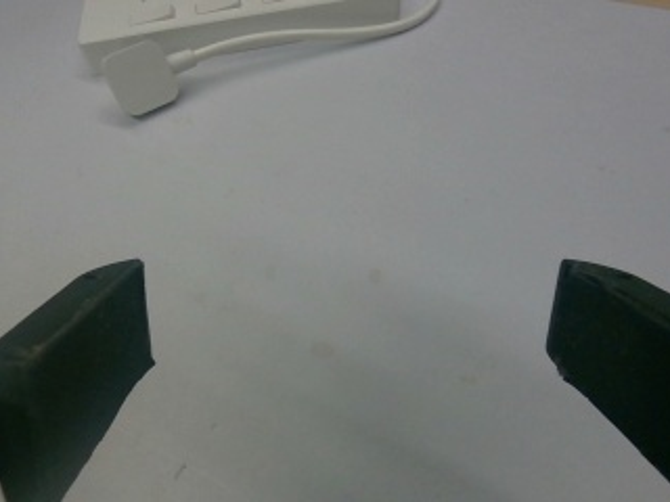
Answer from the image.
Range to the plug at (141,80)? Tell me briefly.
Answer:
25.8cm or so.
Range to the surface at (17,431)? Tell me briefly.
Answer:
5.9cm or so.
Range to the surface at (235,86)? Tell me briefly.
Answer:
28.6cm or so.
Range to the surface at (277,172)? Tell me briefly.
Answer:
24.5cm or so.
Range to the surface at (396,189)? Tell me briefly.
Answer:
23.7cm or so.
